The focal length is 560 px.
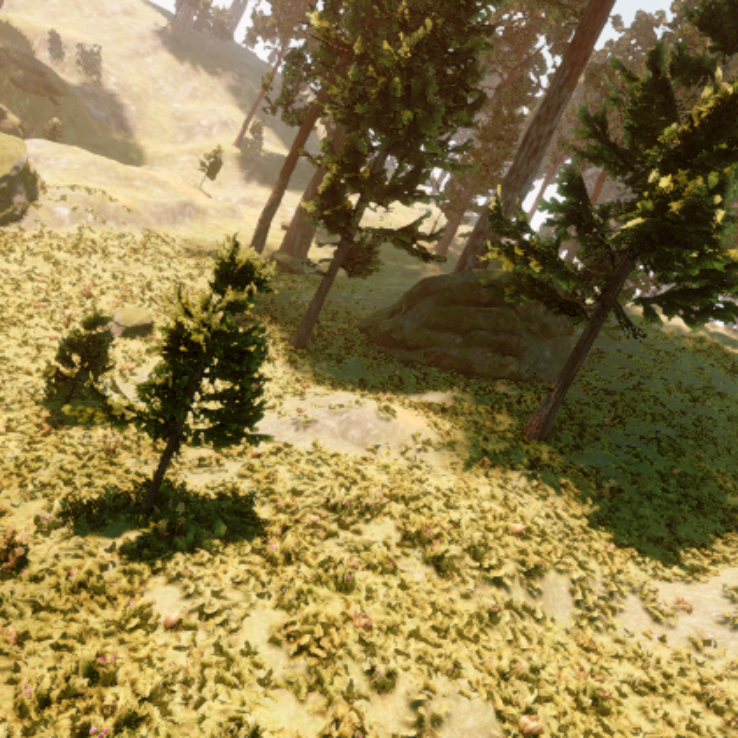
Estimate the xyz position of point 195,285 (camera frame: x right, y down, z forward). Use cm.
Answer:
(-956, -473, 3133)

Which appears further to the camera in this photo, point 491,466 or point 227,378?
point 491,466

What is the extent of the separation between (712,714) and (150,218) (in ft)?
121

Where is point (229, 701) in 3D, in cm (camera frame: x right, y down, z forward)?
(-194, 464, 831)

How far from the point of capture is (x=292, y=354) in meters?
26.3

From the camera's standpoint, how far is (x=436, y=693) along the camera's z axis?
9326 millimetres

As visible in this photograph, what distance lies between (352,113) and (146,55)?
61191 mm

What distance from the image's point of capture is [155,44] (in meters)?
72.9

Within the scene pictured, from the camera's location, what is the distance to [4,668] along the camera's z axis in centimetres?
809

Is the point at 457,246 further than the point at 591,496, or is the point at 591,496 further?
the point at 457,246

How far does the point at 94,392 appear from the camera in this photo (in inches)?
455

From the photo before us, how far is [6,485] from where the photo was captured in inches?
512

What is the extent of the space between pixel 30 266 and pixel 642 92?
2681 centimetres

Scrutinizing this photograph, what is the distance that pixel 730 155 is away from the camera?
14528mm

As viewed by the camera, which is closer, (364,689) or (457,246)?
(364,689)

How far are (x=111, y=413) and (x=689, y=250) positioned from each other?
14.5 m

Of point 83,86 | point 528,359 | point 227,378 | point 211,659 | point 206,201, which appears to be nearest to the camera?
point 211,659

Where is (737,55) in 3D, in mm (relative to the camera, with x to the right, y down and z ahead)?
(30990, -26413, 44586)

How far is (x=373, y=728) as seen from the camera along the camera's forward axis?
28.0 ft

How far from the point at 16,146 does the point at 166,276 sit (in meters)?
10.9

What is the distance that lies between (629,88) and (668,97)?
4.18 feet

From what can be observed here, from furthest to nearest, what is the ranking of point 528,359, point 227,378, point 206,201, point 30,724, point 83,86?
point 83,86, point 206,201, point 528,359, point 227,378, point 30,724

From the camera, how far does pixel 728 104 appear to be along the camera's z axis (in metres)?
14.3
